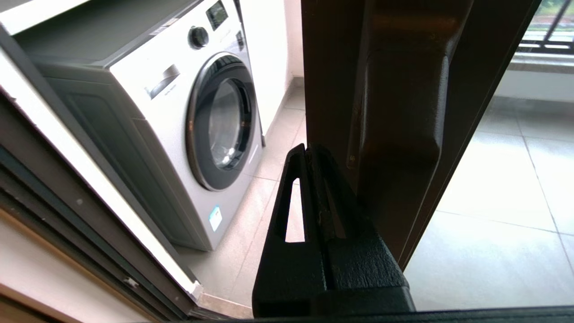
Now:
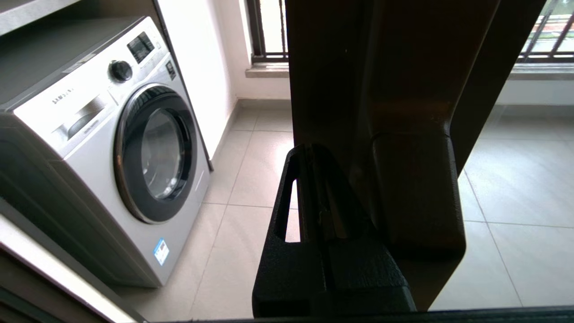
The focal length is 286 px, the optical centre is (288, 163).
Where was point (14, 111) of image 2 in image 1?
[110, 68]
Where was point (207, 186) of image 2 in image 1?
[259, 161]
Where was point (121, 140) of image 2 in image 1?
[194, 106]
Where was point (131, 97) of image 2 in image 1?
[205, 64]
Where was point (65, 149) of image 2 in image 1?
[147, 109]
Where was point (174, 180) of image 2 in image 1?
[232, 151]
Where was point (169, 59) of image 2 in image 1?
[239, 29]
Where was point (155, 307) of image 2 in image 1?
[205, 270]
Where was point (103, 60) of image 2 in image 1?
[184, 25]
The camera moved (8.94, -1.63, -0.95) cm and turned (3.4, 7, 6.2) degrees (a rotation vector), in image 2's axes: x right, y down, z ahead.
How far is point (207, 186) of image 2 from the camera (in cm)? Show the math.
Same point in image 1: (259, 161)
Lens distortion: small
Corrected for the turn = (259, 161) rotated by (-3.4, -7, -6.2) degrees = (224, 183)
Disparity in x = 224 - 207 = 17 px
Pixels from centre = 224 - 288 = -64 px
Depth = (focal length * move right - pixels from centre * move ahead) / disparity = (286 * 8.94 - (-64) * (-0.95)) / 17 = (2556.84 - 60.8) / 17 = 2496.04 / 17 = 146.8 cm
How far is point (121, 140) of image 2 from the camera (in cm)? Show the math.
Same point in image 1: (194, 106)
Lens distortion: small
Corrected for the turn = (194, 106) rotated by (-3.4, -7, -6.2) degrees = (150, 134)
Disparity in x = 150 - 121 = 29 px
Pixels from centre = 150 - 288 = -138 px
Depth = (focal length * move right - pixels from centre * move ahead) / disparity = (286 * 8.94 - (-138) * (-0.95)) / 29 = (2556.84 - 131.1) / 29 = 2425.74 / 29 = 83.6 cm
